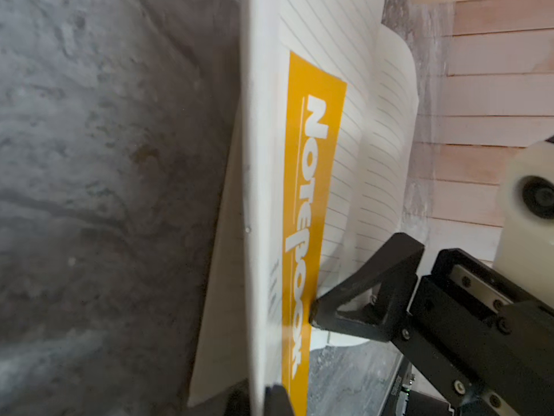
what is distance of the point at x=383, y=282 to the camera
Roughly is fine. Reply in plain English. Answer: About 9 in.
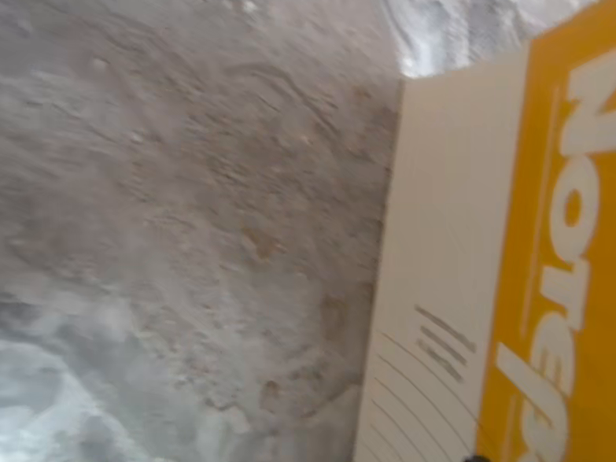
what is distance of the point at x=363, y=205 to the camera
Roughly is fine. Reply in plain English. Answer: About 8 in.
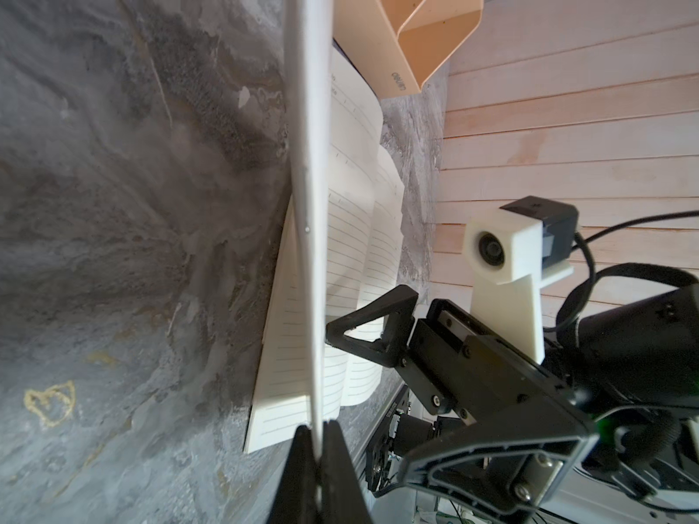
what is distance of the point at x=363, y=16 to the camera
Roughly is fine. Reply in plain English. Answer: About 8 in.
